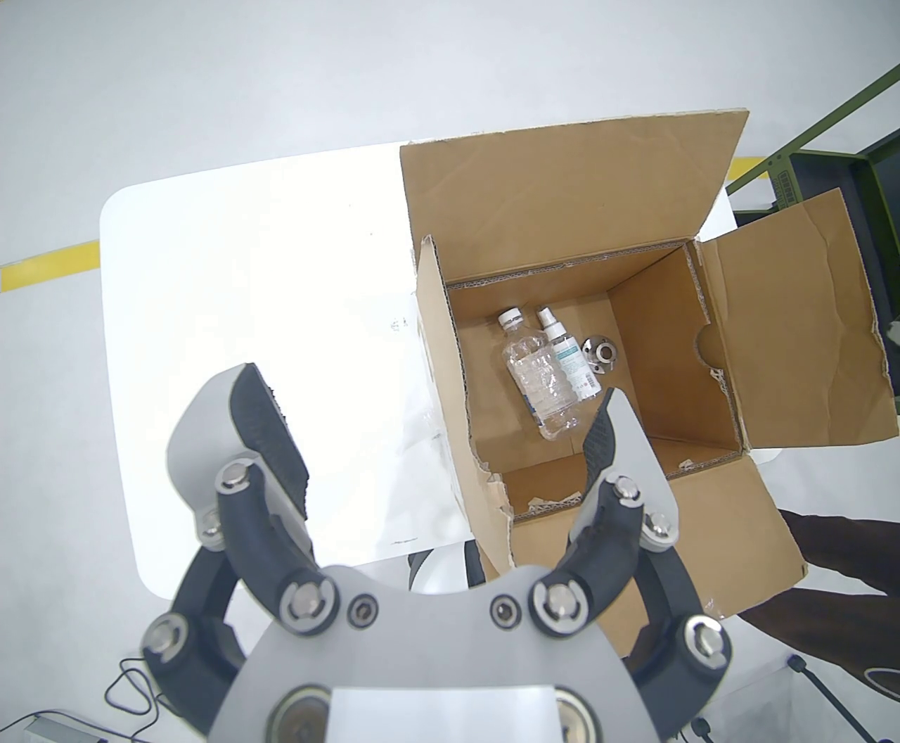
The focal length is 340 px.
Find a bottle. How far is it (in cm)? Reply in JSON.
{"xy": [541, 384], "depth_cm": 44.6}
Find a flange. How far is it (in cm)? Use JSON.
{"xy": [600, 350], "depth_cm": 48.3}
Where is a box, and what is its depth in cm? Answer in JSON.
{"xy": [563, 210], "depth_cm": 29.5}
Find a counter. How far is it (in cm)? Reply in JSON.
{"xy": [247, 280], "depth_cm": 47.1}
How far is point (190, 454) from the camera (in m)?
0.09
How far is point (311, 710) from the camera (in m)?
0.05
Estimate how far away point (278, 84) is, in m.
1.14
